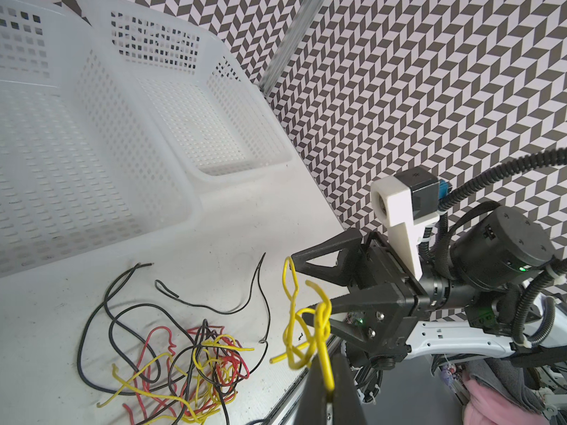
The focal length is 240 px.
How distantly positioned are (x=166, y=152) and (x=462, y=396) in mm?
908

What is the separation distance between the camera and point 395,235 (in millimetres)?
205

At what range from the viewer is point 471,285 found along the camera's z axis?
211 millimetres

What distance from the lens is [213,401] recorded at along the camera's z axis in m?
0.35

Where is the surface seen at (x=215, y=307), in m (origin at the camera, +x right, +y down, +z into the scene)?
(-0.111, 0.155, 0.422)

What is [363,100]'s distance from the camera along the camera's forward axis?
0.67 m

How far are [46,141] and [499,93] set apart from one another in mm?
823

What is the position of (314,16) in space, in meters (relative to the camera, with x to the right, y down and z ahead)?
(0.097, -0.524, 0.717)

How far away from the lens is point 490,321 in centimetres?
22.2

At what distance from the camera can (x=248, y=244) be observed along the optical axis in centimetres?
52.2

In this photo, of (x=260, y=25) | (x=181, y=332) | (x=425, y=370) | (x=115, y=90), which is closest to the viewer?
(x=181, y=332)

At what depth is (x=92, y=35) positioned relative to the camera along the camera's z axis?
43.1 cm

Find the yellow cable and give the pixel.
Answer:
(307, 323)

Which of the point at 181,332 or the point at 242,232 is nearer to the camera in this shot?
the point at 181,332

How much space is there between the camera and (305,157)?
33.18 inches

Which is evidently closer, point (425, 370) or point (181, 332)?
point (181, 332)

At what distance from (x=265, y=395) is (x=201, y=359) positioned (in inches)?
4.72

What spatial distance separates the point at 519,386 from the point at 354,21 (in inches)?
38.59
